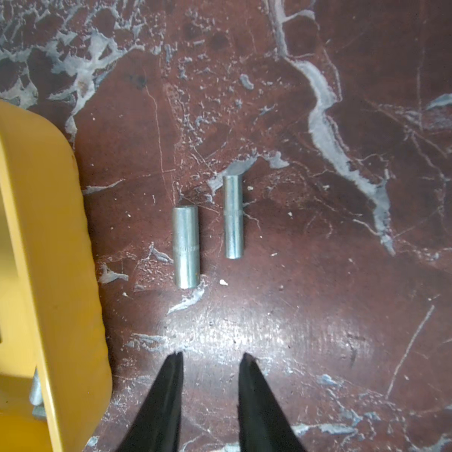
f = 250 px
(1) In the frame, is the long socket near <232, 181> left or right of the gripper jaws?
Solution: Right
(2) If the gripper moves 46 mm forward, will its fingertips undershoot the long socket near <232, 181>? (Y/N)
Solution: Y
